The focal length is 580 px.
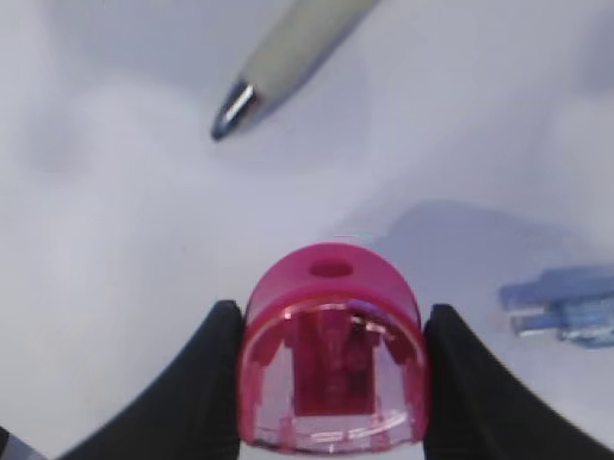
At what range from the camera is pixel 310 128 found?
14.2 centimetres

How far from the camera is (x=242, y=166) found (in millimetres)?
148

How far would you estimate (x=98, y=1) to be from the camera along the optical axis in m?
0.13

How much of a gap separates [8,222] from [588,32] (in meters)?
0.15

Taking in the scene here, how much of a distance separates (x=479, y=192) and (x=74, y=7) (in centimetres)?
10.6

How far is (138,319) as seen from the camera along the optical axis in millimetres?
172

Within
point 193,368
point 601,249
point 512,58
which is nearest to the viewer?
point 193,368

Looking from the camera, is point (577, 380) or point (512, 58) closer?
point (512, 58)

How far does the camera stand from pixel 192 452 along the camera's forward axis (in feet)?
0.24

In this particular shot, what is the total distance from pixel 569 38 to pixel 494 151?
3.1 centimetres

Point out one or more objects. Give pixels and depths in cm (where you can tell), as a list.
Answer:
- pink pencil sharpener (332, 348): 10.1 cm
- pale pen (310, 20): 12.2 cm
- white tabletop (95, 231): 16.0 cm
- clear blue pen (613, 304)

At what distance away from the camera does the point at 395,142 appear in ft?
0.47

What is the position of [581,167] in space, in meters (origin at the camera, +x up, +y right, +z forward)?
(0.015, 0.068, 0.142)

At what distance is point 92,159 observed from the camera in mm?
150

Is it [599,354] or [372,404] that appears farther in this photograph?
[599,354]

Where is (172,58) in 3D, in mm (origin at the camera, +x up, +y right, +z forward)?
(40, -31, 137)

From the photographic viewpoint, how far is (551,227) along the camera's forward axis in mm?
150

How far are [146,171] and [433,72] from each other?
76 mm
